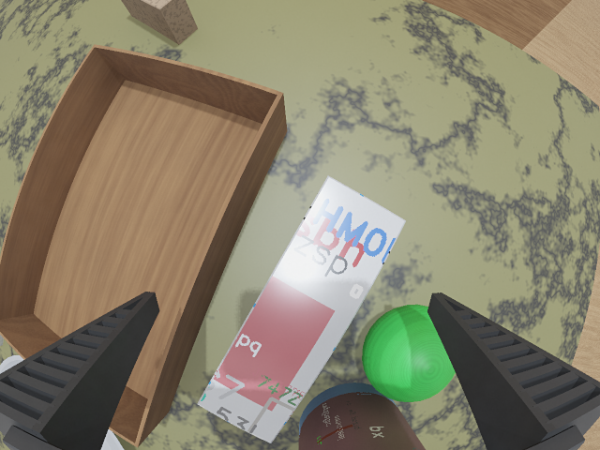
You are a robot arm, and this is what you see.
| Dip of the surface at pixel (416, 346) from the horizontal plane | 30° |
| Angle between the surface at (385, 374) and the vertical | 42° |
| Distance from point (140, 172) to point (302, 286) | 14.2 centimetres |
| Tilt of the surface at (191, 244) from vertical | 90° |
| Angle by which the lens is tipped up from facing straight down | 6° |
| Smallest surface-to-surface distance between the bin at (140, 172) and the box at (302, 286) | 2.3 centimetres |
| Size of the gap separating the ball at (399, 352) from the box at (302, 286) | 1.9 centimetres |
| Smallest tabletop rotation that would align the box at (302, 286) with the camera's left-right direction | 60° |
